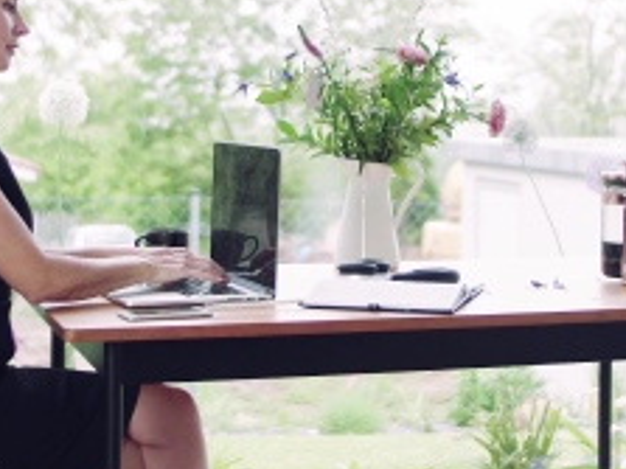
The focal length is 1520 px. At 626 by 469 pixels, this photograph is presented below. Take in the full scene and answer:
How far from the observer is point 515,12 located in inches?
131

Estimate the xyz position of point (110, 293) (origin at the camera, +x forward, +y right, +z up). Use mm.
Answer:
(2513, -333, -97)

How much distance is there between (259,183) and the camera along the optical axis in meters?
2.57

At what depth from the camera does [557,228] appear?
3364 millimetres

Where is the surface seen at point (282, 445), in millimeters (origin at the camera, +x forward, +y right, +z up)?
(3245, -65, -448)

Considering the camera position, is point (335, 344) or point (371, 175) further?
point (371, 175)

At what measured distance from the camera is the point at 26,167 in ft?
10.0

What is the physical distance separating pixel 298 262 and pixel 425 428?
0.49m

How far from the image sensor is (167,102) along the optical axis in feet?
10.2

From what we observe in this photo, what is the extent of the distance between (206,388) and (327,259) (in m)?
0.37

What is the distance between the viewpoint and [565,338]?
8.38 ft

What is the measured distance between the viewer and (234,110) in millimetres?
3143

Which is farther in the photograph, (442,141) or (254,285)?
(442,141)

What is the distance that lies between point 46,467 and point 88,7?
3.52 ft

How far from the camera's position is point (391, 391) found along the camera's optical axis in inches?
131

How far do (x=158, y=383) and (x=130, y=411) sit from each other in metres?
0.06

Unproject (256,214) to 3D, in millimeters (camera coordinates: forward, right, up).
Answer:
(2591, -95, 34)

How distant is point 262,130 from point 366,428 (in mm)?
690

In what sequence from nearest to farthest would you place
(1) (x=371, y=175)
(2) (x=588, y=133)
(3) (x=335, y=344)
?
(3) (x=335, y=344), (1) (x=371, y=175), (2) (x=588, y=133)

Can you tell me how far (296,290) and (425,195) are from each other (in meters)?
0.65

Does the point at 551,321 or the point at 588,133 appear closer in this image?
the point at 551,321

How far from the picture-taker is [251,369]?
2.38m

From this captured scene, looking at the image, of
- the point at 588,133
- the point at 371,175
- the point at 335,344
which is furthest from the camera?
the point at 588,133
